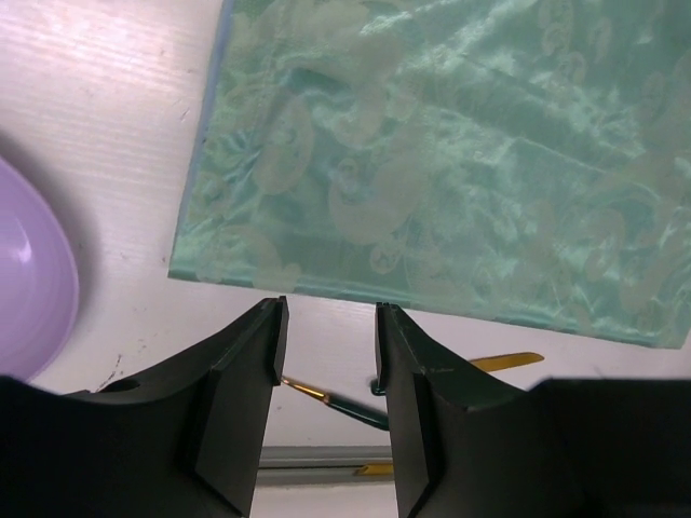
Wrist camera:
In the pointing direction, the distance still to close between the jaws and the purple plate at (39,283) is 7 centimetres.
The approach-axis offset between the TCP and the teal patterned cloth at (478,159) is 19 centimetres.
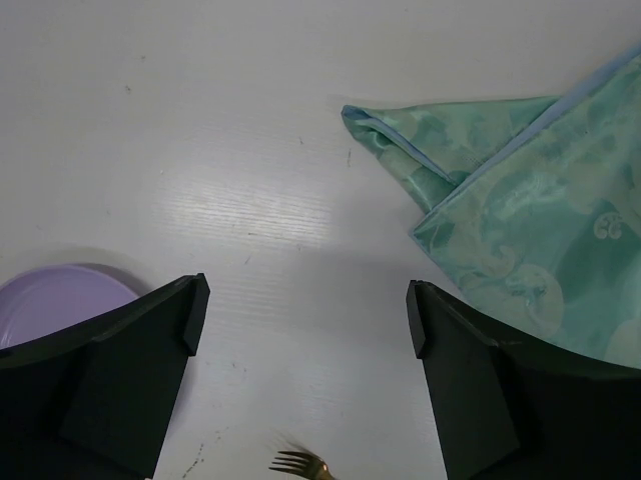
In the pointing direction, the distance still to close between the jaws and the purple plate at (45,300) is 11 centimetres.
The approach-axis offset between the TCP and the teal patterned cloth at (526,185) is 18 centimetres.
